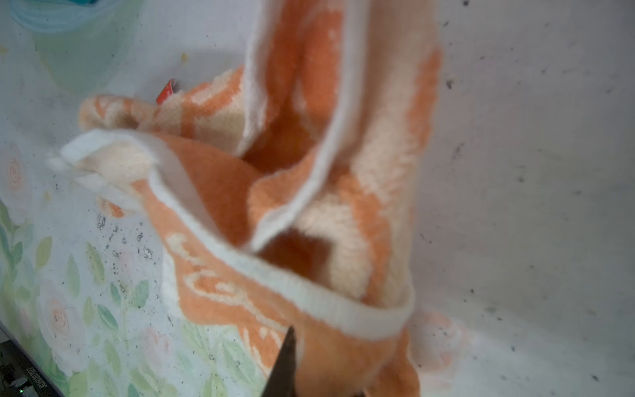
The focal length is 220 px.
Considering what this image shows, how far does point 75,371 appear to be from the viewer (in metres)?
0.27

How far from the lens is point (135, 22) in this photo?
17.5 cm

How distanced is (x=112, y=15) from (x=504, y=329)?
33.6 cm

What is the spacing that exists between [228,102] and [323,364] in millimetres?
91

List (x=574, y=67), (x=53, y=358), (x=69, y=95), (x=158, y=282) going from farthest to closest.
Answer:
(x=53, y=358), (x=69, y=95), (x=158, y=282), (x=574, y=67)

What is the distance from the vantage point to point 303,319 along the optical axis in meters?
0.06

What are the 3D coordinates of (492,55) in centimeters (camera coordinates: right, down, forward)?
(7.8, -6.2, 9.7)

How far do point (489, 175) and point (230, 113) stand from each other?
11.6 centimetres

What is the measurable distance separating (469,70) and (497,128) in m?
0.03

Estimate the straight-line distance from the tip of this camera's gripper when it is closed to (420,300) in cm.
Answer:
6.3

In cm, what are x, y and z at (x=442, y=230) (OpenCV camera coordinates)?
(6.4, 1.1, 11.1)

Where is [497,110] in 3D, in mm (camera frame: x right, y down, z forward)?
(81, -40, 98)

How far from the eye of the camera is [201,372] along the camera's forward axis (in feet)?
0.61

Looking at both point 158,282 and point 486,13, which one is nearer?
point 486,13

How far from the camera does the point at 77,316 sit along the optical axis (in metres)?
0.26

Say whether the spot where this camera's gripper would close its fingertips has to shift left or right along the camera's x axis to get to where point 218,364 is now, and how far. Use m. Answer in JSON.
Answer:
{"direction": "left", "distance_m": 0.074}

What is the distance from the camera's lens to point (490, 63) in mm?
98

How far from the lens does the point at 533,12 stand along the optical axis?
91 mm

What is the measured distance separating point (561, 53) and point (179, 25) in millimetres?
216

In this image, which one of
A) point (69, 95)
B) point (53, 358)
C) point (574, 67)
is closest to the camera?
point (574, 67)

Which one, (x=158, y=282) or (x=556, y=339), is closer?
(x=556, y=339)

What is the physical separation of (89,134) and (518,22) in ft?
0.59

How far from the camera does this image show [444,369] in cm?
11.6

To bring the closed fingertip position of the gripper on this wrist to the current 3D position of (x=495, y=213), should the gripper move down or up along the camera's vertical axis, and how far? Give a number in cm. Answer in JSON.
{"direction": "up", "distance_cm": 4.8}

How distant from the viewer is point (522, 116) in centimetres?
9.5

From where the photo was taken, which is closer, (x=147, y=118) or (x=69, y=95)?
(x=147, y=118)

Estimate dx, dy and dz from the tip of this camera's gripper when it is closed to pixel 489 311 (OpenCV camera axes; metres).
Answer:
(0.086, -0.004, 0.012)
